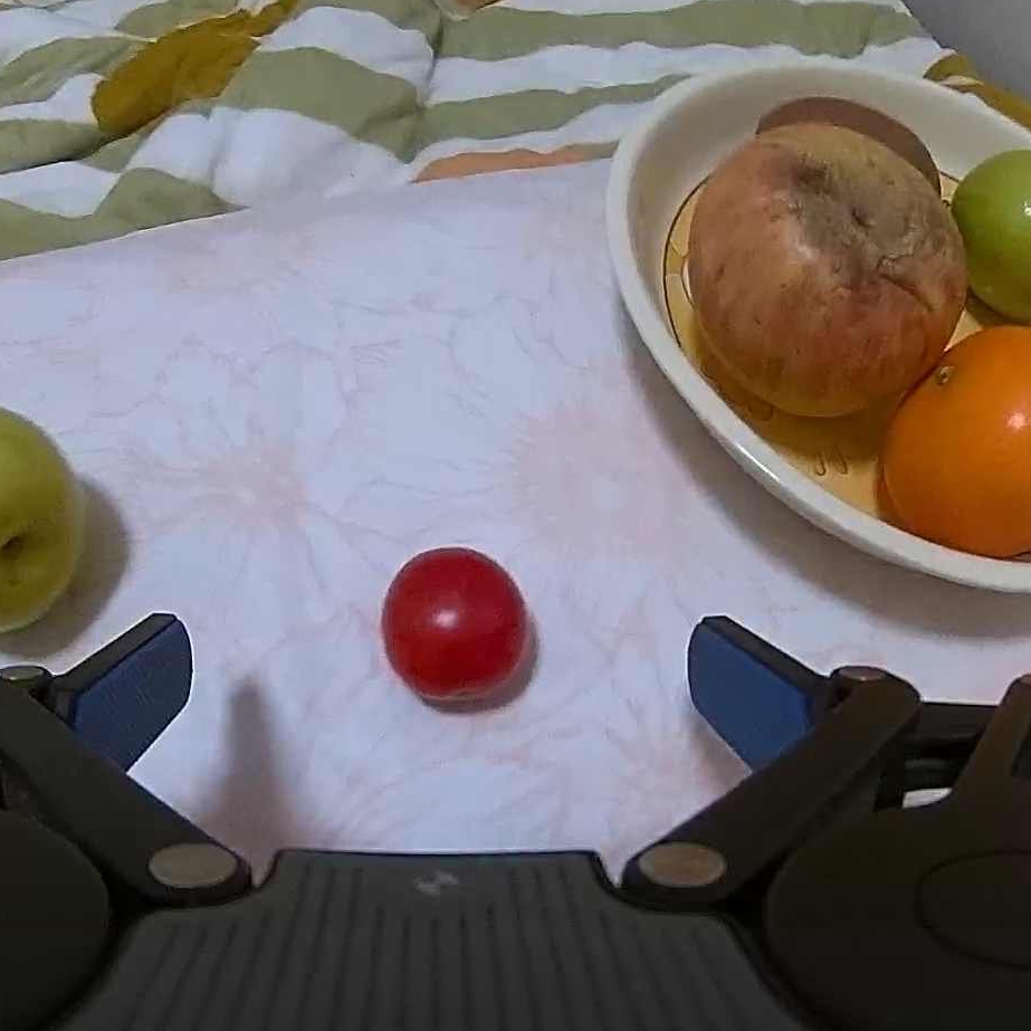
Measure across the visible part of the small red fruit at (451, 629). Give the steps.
True size ~ 3.1 cm
Opposite edges: (383, 647), (527, 611)
Size in pixels = sqrt((527 - 383)**2 + (647 - 611)**2) = 148 px
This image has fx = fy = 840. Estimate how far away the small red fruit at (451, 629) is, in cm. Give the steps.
Depth = focal length * true size / size in pixels = 840 * 3.1 / 148 = 17.6 cm
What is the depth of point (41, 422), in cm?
22.6
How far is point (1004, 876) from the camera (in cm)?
4.7
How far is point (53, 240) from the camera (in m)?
0.532
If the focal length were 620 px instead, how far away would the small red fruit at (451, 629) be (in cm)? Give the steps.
Depth = focal length * true size / size in pixels = 620 * 3.1 / 148 = 13.0 cm
